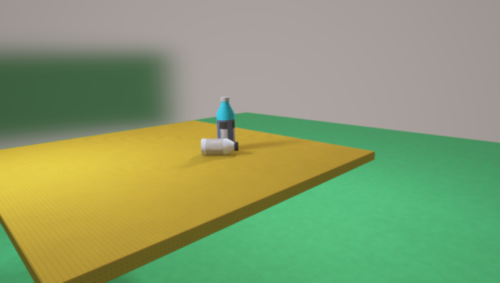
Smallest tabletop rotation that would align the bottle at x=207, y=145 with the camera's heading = 90°
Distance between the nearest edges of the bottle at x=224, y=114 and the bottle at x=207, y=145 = 0.01 meters
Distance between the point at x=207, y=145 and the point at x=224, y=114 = 0.12 meters
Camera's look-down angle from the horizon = 13°
